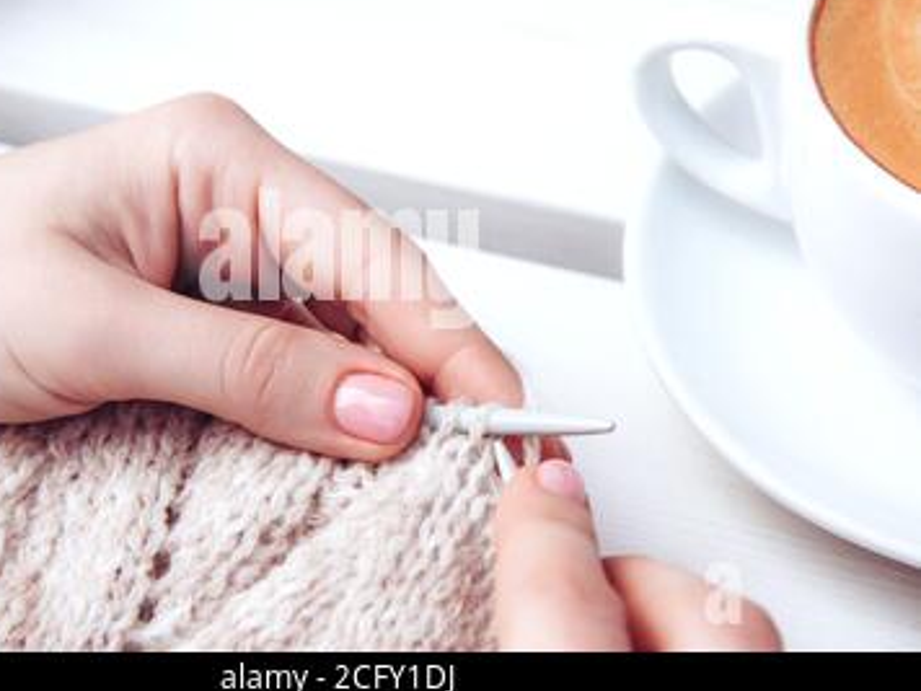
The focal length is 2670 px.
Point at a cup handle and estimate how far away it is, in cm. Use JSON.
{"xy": [704, 141], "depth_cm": 53.7}
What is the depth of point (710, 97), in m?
0.558
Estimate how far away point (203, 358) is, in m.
0.482
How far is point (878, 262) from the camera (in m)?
0.492
